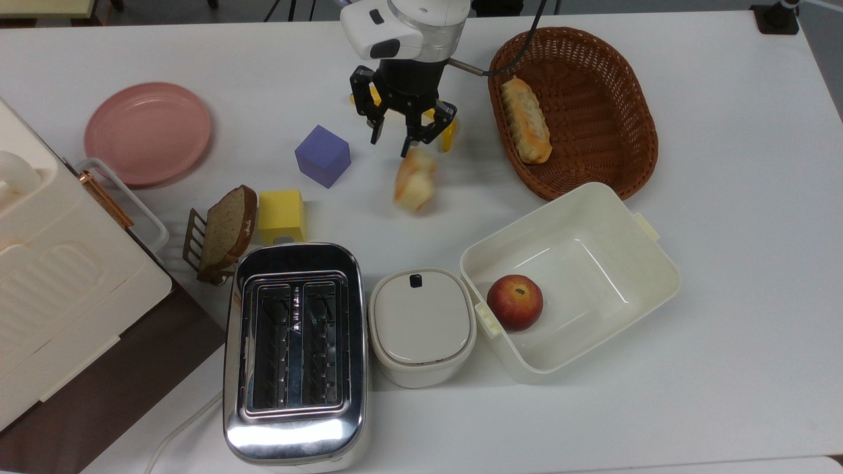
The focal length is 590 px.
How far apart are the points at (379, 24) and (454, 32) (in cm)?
7.9
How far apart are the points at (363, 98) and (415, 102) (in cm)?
7.2
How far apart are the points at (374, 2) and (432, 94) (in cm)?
13.1
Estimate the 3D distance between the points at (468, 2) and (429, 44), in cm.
5.7
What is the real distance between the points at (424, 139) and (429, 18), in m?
0.189
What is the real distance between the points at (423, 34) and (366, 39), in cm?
5.9
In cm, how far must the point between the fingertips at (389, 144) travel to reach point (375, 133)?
3.1
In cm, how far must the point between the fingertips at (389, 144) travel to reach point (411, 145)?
3.9
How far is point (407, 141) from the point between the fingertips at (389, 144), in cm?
4.0
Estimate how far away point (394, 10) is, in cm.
61.1
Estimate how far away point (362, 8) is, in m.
0.619
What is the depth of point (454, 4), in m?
0.592
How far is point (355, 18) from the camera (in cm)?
61.2
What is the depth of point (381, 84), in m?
0.720
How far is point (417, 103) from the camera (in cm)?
72.3
